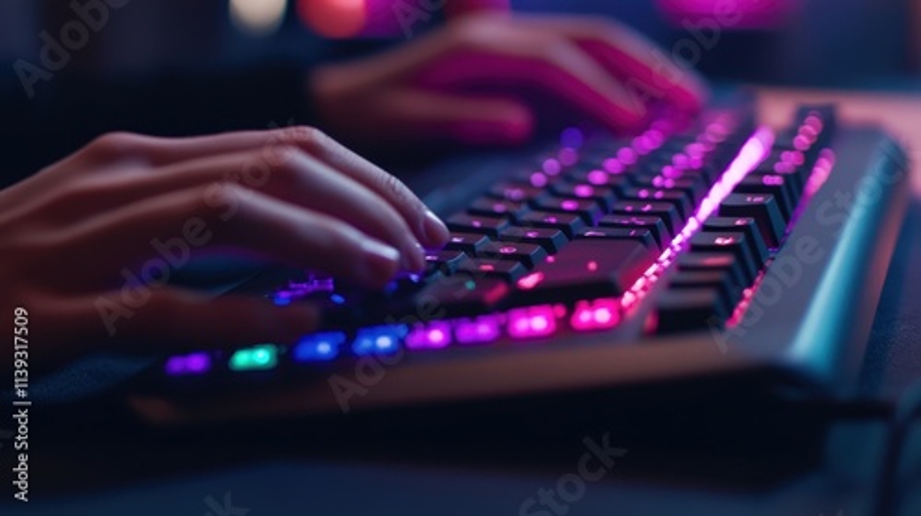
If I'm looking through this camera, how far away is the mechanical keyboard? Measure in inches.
29.0 inches.
